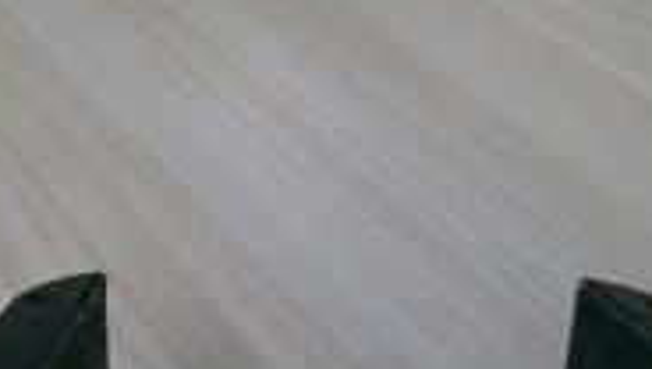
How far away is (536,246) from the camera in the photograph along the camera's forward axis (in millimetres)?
148

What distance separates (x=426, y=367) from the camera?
13.6cm

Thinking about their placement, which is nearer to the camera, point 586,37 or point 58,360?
point 58,360

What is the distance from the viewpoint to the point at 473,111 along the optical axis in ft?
0.541

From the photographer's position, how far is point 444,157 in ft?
0.523

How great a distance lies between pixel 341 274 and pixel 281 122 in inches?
1.49

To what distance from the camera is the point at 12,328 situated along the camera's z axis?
0.263 ft

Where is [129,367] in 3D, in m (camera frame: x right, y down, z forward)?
(-0.036, 0.034, 0.137)

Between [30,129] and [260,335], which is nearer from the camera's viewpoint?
[260,335]

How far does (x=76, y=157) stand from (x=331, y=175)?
0.055 meters

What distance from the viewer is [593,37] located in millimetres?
174

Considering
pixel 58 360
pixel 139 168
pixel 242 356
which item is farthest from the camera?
pixel 139 168

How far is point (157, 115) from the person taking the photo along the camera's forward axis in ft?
0.548

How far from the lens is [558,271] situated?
145 millimetres

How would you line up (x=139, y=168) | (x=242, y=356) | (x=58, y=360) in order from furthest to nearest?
(x=139, y=168) > (x=242, y=356) > (x=58, y=360)

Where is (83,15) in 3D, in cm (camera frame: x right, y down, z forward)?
(-5.8, -4.0, 18.3)

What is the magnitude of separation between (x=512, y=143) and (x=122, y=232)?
3.17 inches

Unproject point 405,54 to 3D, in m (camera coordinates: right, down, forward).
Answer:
(0.017, -0.028, 0.174)

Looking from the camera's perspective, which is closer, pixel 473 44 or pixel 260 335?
pixel 260 335

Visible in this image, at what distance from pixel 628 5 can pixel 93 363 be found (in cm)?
14.2

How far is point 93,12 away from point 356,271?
9.1 cm

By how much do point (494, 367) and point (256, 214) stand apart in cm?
5.4

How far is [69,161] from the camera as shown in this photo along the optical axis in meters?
0.162
